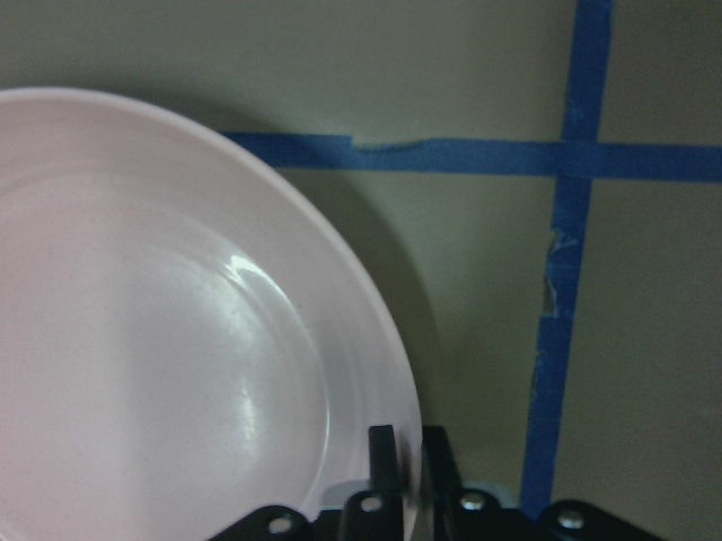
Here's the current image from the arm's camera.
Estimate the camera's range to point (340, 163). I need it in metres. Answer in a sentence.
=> The camera sees point (340, 163) at a depth of 0.155 metres.
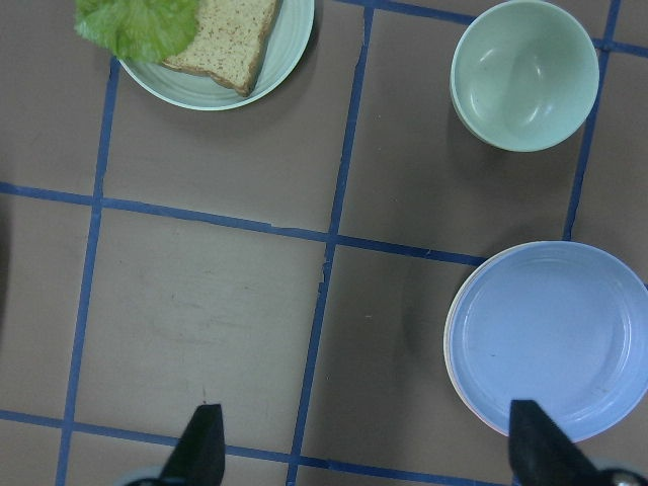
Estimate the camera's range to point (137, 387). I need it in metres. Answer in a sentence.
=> The camera sees point (137, 387) at a depth of 0.493 metres.
